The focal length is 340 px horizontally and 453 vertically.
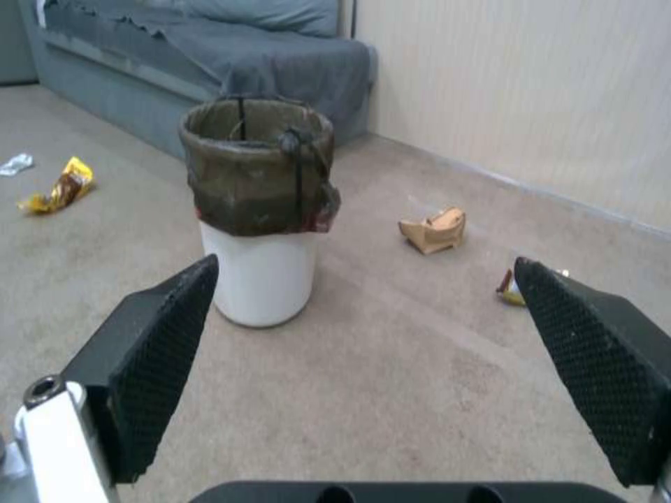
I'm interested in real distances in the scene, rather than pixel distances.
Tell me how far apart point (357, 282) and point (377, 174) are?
1.835 feet

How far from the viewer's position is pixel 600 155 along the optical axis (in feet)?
3.784

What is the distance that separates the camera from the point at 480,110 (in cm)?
132.5

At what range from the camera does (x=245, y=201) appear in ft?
1.619

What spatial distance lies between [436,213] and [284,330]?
0.609 metres

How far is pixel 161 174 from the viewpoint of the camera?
108.3 cm

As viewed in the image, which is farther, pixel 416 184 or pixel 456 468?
pixel 416 184

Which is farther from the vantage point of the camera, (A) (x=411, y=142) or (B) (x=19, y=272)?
(A) (x=411, y=142)

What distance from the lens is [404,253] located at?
84.5 cm

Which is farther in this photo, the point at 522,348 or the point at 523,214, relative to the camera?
the point at 523,214

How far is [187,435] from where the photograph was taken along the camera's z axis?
440 mm

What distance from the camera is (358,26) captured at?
1.515m

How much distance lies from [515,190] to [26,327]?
1387 millimetres

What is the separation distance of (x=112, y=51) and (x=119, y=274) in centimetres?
83.2

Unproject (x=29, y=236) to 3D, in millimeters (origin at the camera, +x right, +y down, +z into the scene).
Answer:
(-685, -26, 752)

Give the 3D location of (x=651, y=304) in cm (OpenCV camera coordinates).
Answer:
(72.6, 9.2, 78.8)

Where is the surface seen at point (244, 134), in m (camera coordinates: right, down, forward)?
(-0.188, -0.178, 0.688)

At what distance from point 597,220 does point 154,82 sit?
1513mm

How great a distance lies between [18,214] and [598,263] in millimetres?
1476

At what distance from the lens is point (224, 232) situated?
512 mm

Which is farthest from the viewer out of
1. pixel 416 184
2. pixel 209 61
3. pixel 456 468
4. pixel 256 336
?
pixel 416 184

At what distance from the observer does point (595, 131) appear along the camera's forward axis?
1142 mm

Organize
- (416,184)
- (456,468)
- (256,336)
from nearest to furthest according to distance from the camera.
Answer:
1. (456,468)
2. (256,336)
3. (416,184)
